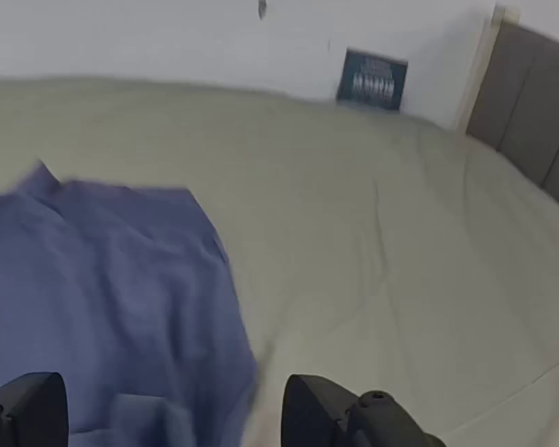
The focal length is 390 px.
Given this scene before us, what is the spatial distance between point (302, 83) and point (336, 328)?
0.710 metres

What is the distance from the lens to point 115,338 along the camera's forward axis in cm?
25.6

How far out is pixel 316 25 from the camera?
83.0cm

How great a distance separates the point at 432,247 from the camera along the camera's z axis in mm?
466

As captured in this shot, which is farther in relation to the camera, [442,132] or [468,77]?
[468,77]

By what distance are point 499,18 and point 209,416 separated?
3.451 ft

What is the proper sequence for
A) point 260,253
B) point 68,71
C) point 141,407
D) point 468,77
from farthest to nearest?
point 468,77, point 68,71, point 260,253, point 141,407

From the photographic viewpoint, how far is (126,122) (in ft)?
1.852

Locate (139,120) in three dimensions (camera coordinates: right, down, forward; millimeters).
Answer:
(-219, -166, 578)

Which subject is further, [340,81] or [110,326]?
[340,81]

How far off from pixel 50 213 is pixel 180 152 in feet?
0.775

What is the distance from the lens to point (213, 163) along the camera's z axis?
513 mm

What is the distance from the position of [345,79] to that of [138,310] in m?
0.812

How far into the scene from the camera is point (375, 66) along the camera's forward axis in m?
0.913

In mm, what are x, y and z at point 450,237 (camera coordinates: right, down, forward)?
(225, 19, 490)

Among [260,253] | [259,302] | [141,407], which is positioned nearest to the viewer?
[141,407]

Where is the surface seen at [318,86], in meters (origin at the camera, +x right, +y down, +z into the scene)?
(0.106, -0.327, 0.917)

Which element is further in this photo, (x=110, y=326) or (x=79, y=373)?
(x=110, y=326)

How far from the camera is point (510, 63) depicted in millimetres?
781

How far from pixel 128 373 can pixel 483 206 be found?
570 millimetres

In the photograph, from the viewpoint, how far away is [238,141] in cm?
58.5

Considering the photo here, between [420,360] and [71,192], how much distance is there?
36.5cm

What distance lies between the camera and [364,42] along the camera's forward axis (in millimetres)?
874
